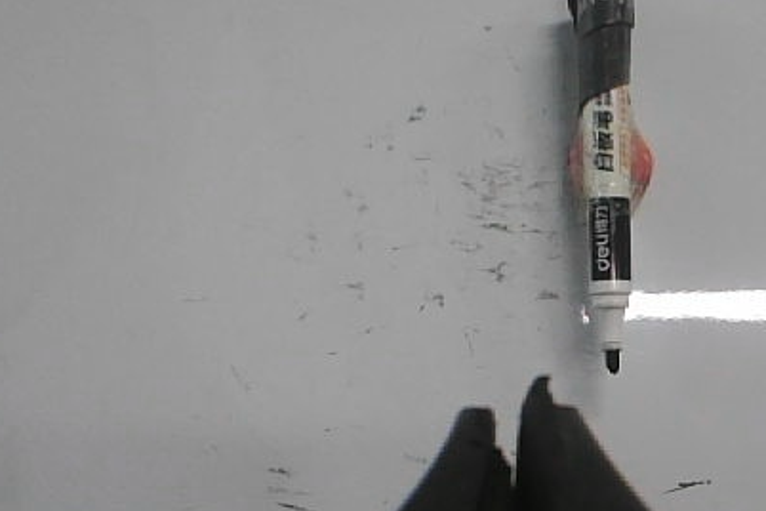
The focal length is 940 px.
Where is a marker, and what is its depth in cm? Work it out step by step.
Position in the image: (608, 159)
Edges: (570, 170), (650, 168)
Span in the image = sqrt((650 - 570)^2 + (170 - 168)^2) = 80 px
Physical span: about 2.8 cm
Depth = focal length * physical span / span in the image = 940 * 2.8 / 80 = 32.9 cm
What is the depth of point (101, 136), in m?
0.34
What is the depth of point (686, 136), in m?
0.34
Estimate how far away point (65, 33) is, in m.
0.34
